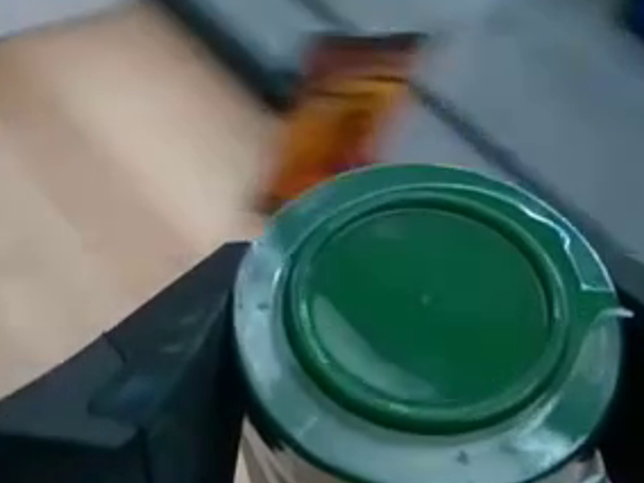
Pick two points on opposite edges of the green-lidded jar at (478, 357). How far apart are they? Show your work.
Physical size ≈ 4.0 cm
Edges: (241, 357), (620, 357)
Apparent size = 620 − 241 = 379 px
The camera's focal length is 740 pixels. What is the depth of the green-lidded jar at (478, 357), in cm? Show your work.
Distance from the camera = focal length × physical size ÷ apparent size = 740 × 4.0 ÷ 379 = 7.8 cm
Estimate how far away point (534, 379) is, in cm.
7.5
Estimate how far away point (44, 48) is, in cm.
43.8
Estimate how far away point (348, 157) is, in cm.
37.7
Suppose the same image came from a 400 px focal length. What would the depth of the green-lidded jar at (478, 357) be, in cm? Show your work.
Distance from the camera = focal length × physical size ÷ apparent size = 400 × 4.0 ÷ 379 = 4.2 cm
